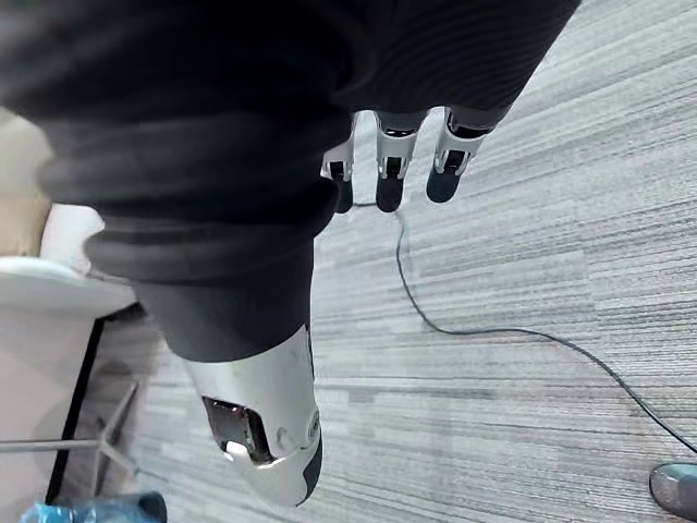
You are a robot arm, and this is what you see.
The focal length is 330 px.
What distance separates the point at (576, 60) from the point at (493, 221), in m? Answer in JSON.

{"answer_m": 0.359}

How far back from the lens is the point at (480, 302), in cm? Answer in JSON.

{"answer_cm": 61.6}

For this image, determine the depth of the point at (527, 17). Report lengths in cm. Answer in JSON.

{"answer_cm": 5.9}

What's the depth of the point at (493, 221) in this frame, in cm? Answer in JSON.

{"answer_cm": 64.7}

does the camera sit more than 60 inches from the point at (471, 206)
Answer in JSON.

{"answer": false}

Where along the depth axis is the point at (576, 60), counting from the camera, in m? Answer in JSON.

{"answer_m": 0.640}

